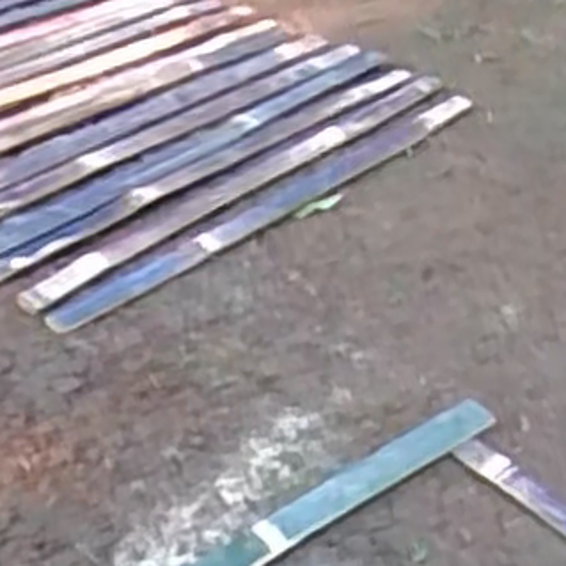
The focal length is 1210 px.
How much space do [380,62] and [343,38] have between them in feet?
0.413

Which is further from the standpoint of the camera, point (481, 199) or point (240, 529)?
point (481, 199)

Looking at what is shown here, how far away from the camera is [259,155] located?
1.357 m

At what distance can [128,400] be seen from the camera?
101.6cm

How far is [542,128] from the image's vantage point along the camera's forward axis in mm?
1499

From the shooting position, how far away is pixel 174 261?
1.187 meters

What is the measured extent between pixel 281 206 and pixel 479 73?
1.502 ft

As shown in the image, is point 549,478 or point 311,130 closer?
point 549,478

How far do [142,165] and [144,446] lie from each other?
0.430m

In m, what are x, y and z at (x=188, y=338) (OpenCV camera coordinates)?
(-0.085, 0.050, 1.087)

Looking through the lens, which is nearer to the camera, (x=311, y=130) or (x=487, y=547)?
(x=487, y=547)

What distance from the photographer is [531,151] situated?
144.4 cm

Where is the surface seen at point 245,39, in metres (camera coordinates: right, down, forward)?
(-0.050, -0.327, 1.624)

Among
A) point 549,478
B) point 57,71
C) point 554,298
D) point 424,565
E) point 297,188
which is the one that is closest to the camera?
point 424,565

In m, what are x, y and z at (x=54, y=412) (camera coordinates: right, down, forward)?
(-0.189, 0.107, 0.996)

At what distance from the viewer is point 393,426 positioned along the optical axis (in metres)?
1.004

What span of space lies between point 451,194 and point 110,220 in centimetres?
38.4

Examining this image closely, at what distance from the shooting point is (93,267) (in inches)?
45.71

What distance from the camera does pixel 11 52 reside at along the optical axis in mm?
1564

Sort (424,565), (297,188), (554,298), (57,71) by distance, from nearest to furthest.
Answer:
(424,565) < (554,298) < (297,188) < (57,71)

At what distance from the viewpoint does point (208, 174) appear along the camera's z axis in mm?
1316

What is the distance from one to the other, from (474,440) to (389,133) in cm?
53.4

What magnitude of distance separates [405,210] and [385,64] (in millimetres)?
348
